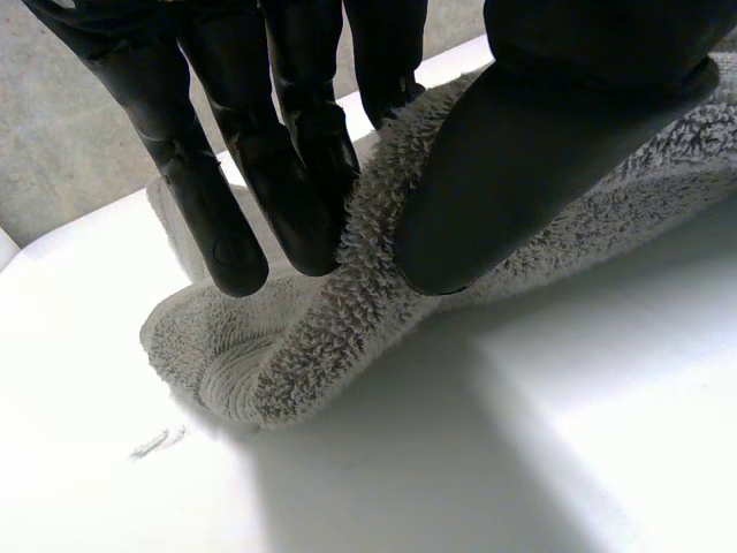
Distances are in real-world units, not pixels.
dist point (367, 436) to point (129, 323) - 8.8 in
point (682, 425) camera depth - 5.1 in
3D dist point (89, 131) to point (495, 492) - 27.9 in
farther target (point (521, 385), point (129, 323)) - Point (129, 323)
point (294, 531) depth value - 5.5 in
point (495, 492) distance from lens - 5.1 in
